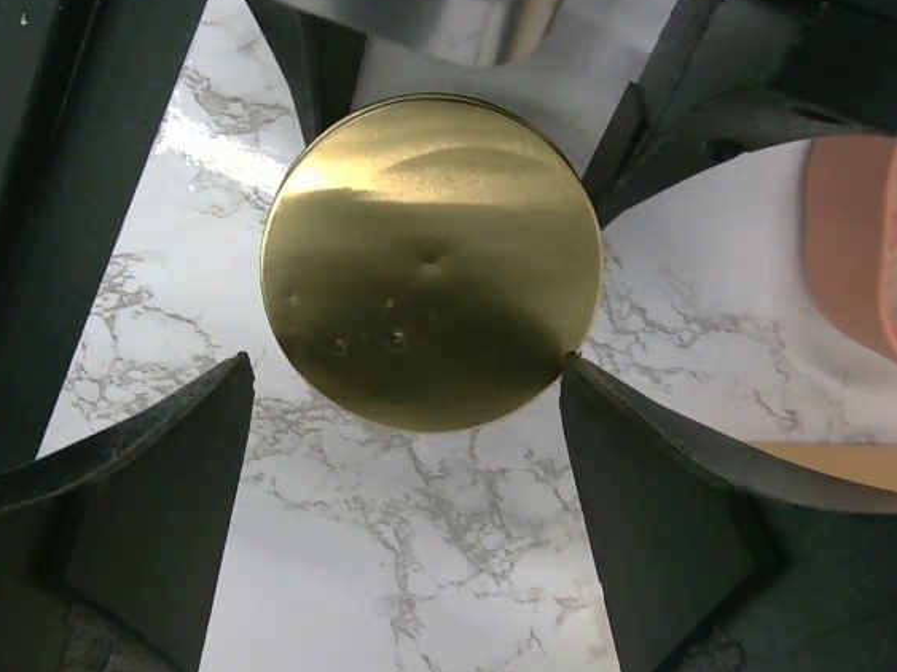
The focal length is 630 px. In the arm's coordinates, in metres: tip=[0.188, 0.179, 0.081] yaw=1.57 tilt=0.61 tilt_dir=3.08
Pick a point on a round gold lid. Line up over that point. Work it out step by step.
Round gold lid: pixel (432, 263)
Spot straight below the gripper: (404, 378)
Offset right in the image ~ 0.007 m
Offset up in the image ~ 0.028 m
Image right, in the arm's axes = (cos(yaw), sin(yaw)) = (cos(1.57), sin(1.57)) = (0.001, 1.000)
Image up, in the arm's axes = (-sin(yaw), cos(yaw)) = (-1.000, 0.001)
Move = offset right * image right + offset up * image up = 0.007 * (0.001, 1.000) + 0.028 * (-1.000, 0.001) = (-0.028, 0.007) m
Target = tip + move = (0.188, 0.179) + (-0.028, 0.007) = (0.160, 0.186) m
Distance to move = sqrt((-0.028)**2 + 0.007**2) = 0.029 m
Lined up to begin with (within 0.02 m)? 0.029 >= 0.02, so no
